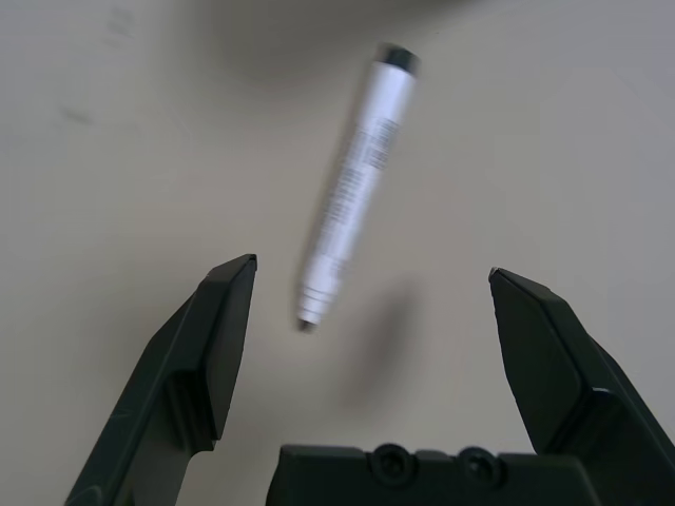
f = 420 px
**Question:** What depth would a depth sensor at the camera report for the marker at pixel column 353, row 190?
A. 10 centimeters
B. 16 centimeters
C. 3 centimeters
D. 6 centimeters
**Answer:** B. 16 centimeters

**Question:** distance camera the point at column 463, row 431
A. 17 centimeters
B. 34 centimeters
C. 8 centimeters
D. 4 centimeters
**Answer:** A. 17 centimeters

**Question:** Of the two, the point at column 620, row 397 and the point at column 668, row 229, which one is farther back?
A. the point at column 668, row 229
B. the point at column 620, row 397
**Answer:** A. the point at column 668, row 229

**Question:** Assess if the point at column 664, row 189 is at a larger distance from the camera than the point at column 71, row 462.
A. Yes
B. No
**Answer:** B. No

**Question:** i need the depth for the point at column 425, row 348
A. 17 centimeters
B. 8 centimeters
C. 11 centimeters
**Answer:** A. 17 centimeters

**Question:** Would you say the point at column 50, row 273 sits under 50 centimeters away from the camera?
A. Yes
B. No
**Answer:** A. Yes

